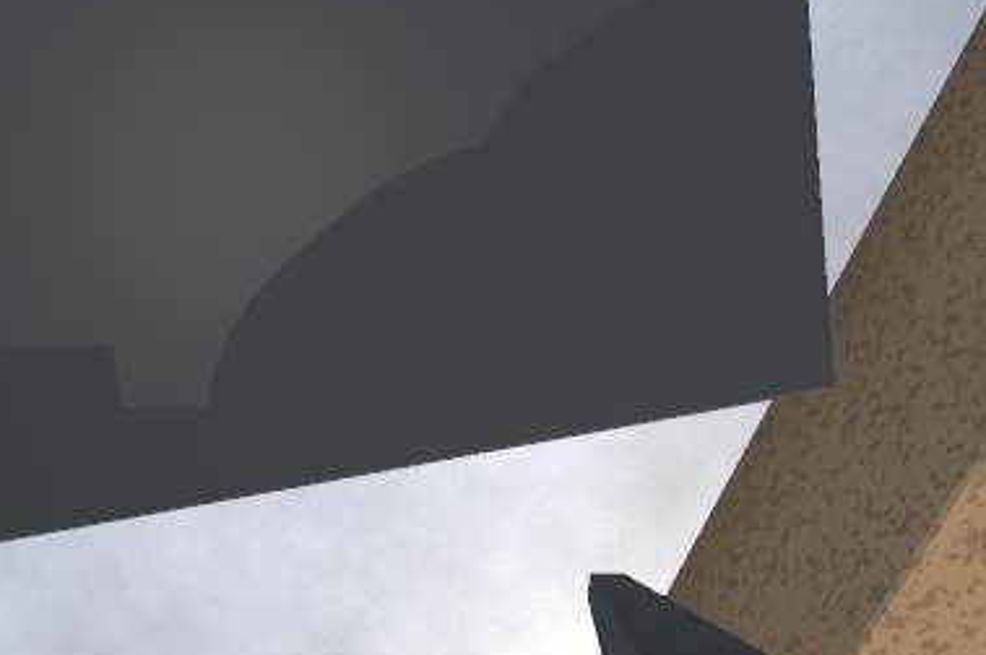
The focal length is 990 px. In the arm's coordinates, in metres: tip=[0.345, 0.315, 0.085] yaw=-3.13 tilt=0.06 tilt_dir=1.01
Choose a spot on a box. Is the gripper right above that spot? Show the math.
Box: at (245, 79)
Where the gripper would land: (341, 363)
Error right in the image: about -0.002 m
Error up in the image: about 0.067 m
Image right, in the arm's axes = (cos(yaw), sin(yaw)) = (cos(-3.13), sin(-3.13)) = (-1.000, -0.012)
Image up, in the arm's axes = (-sin(yaw), cos(yaw)) = (0.012, -1.000)
Move = error right * image right + error up * image up = -0.002 * (-1.000, -0.012) + 0.067 * (0.012, -1.000) = (0.003, -0.067) m
New position = tip + move = (0.345, 0.315) + (0.003, -0.067) = (0.348, 0.248) m
Distance to move = sqrt(0.003^2 + (-0.067)^2) = 0.067 m
Lined up (within 0.02 m)? 0.067 >= 0.02, so no
